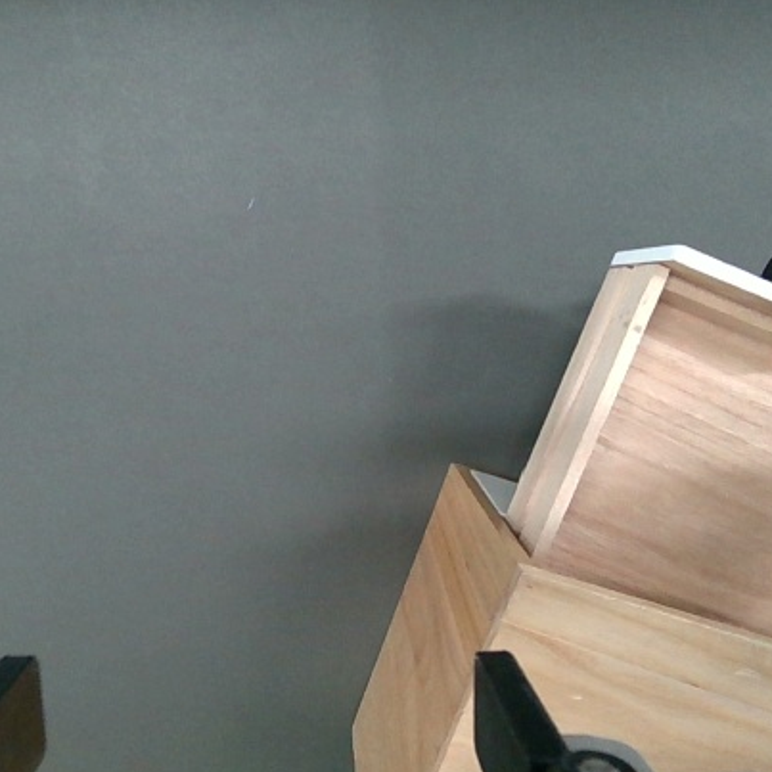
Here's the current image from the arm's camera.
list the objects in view A wooden cabinet with an open drawer, a grey surface, and dark gripper parts at the bottom edge.
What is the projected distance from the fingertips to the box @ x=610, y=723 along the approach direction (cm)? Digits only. 23.8
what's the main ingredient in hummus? Chickpeas
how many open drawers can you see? Just one
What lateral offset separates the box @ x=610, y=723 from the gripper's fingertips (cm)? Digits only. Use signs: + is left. -17.8
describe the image A wrist camera view of a light wooden drawer unit with its drawer pulled open on a plain grey surface, with dark gripper fingers along the bottom edge.
